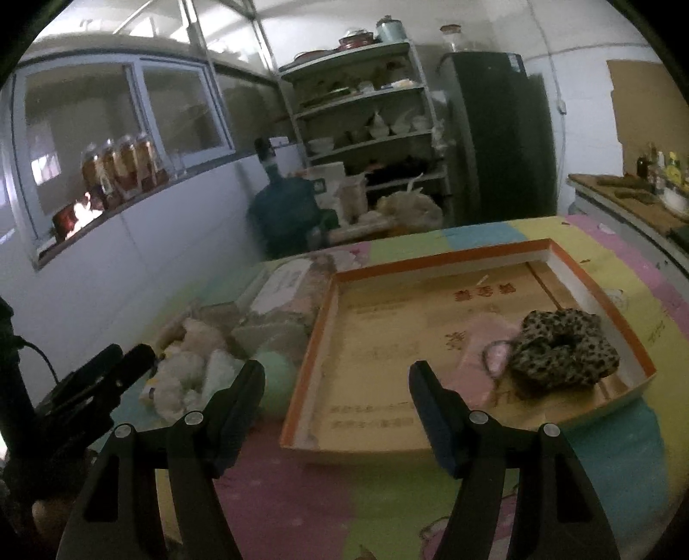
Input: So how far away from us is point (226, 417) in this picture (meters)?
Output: 0.074 m
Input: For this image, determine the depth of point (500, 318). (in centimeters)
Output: 20.8 cm
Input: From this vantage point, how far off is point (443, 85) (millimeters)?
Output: 1443 mm
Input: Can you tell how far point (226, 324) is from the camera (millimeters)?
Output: 308 mm
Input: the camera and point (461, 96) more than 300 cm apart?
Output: No
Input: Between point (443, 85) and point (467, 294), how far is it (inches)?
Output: 82.1 in
